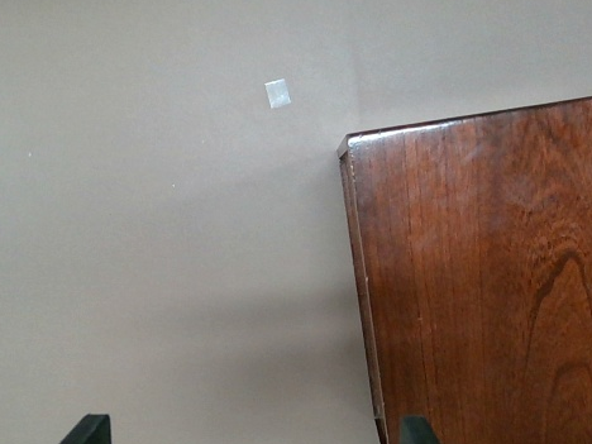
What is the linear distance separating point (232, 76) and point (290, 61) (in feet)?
0.229

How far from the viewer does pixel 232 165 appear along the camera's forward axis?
1.921 feet

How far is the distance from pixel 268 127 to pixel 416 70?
18.2 centimetres

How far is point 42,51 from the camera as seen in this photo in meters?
0.581

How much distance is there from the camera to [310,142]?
581 mm

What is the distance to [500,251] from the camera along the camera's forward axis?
377 millimetres

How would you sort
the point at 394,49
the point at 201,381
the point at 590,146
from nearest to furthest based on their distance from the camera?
the point at 590,146
the point at 394,49
the point at 201,381

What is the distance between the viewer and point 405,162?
37.3 centimetres

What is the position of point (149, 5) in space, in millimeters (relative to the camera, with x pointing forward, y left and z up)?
(573, 170, 250)

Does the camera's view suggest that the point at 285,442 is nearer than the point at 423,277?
No

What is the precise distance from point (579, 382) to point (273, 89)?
16.66 inches

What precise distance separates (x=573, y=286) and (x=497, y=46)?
1.021 ft

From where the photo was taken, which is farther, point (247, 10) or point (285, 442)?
point (285, 442)

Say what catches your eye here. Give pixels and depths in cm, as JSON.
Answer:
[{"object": "box", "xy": [525, 300], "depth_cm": 38.0}]

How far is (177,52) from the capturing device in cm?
57.6

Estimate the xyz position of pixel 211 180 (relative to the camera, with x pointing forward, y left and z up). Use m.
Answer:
(0.588, 0.101, 0.049)

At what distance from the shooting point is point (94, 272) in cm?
60.2

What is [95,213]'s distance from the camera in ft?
1.955
